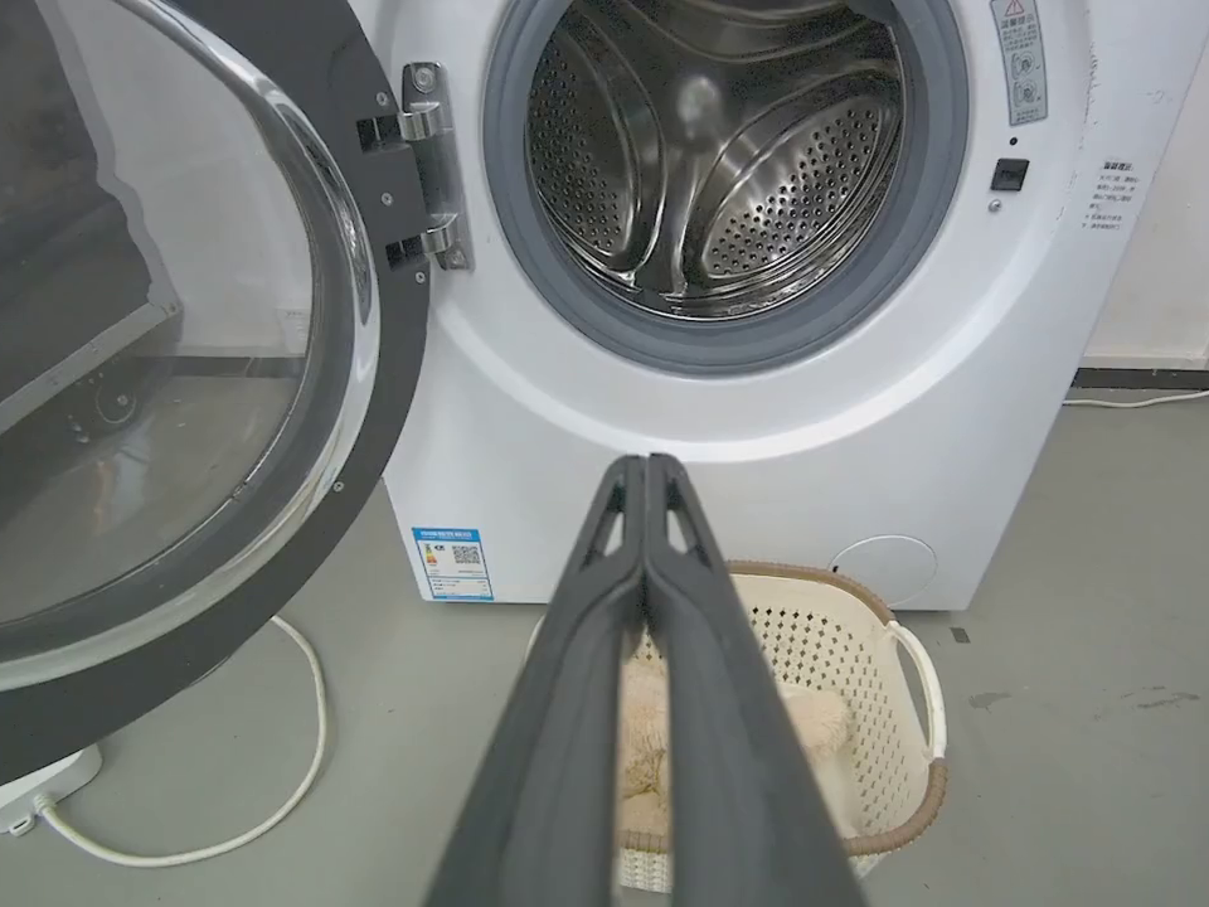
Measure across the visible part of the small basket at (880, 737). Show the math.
Physical size ~ 22.7 cm
Edges: (810, 568), (921, 833)
Size in pixels = sqrt((921 - 810)**2 + (833 - 568)**2) = 287 px
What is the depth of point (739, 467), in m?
0.563
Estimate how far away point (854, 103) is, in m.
0.675
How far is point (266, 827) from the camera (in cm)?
51.7
